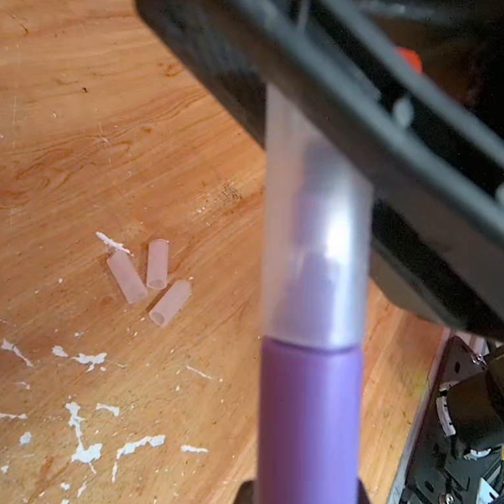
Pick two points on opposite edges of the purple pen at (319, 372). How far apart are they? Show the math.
Real span ≈ 1.4 cm
Edges: (261, 371), (361, 374)
Span in pixels = √((361 − 261)² + (374 − 371)²) = 100 px
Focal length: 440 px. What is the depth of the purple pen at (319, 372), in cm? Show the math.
Distance = focal length × real span / span in pixels = 440 × 1.4 / 100 = 6.2 cm
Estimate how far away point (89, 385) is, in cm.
28.2
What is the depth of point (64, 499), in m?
0.245
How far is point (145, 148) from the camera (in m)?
0.419
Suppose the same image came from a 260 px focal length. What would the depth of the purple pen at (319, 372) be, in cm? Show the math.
Distance = focal length × real span / span in pixels = 260 × 1.4 / 100 = 3.6 cm
